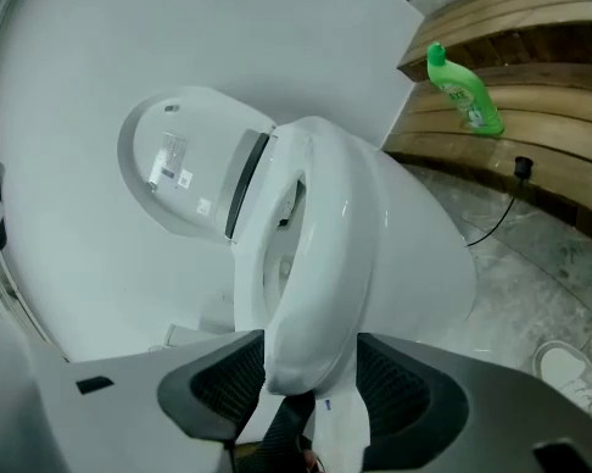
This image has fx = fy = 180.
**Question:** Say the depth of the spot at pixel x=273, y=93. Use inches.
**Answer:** 20.6 in.

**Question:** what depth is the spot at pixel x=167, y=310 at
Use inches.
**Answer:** 36.7 in.

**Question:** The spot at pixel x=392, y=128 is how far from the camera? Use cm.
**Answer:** 57.7 cm.

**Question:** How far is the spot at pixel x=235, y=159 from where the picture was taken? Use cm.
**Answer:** 39.5 cm.

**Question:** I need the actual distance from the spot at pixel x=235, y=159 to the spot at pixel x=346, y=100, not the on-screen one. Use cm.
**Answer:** 44.1 cm.

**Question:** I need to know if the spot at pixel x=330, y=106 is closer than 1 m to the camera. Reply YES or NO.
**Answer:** YES.

